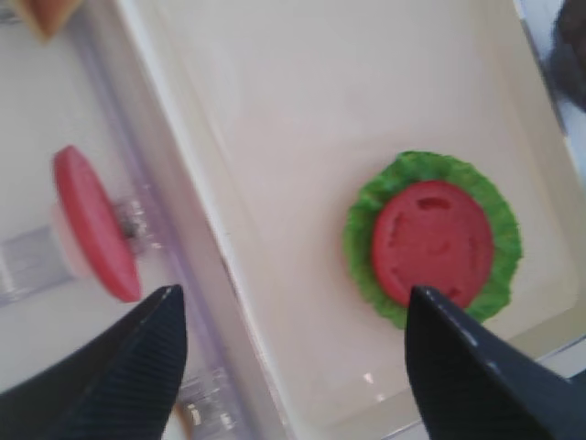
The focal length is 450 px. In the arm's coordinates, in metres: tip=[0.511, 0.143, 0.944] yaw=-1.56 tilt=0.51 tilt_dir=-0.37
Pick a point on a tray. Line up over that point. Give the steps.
Tray: at (291, 101)
Where the gripper would land: (239, 269)
Offset right in the image ≈ 0.032 m
Offset up in the image ≈ 0.109 m
Image right, in the arm's axes = (cos(yaw), sin(yaw)) = (cos(-1.56), sin(-1.56)) = (0.011, -1.000)
Image up, in the arm's axes = (-sin(yaw), cos(yaw)) = (1.000, 0.011)
Move = offset right · image right + offset up · image up = 0.032 · (0.011, -1.000) + 0.109 · (1.000, 0.011) = (0.109, -0.031) m
Target = tip + move = (0.511, 0.143) + (0.109, -0.031) = (0.620, 0.112) m
Length of the move = √(0.109² + (-0.031)²) = 0.113 m
Lined up before the move (within 0.02 m)? 0.113 ≥ 0.02, so no
